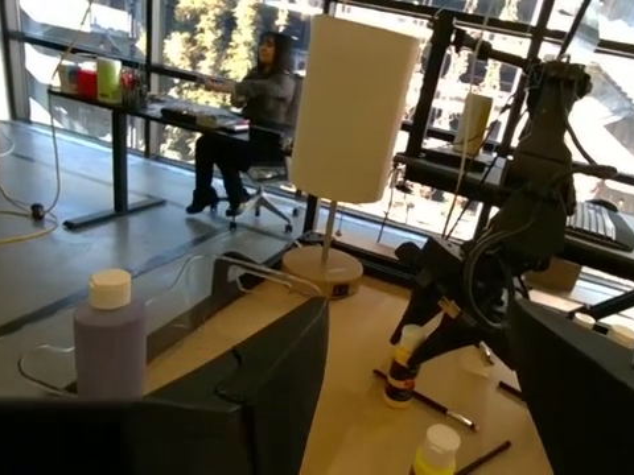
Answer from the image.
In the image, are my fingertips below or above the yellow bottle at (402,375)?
above
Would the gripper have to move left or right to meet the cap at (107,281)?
left
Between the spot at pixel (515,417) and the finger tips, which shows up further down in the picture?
the spot at pixel (515,417)
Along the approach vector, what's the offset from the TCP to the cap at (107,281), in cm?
approx. 19 cm
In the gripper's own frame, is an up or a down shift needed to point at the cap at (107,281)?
down
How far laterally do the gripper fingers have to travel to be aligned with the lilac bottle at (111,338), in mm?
left 211 mm
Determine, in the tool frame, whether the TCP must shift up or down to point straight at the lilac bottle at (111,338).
down
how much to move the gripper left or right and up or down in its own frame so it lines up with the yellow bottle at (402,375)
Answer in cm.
right 2 cm, down 25 cm
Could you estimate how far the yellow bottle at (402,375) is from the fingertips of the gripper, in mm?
approx. 396 mm
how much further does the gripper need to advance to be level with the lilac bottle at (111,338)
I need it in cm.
approx. 18 cm
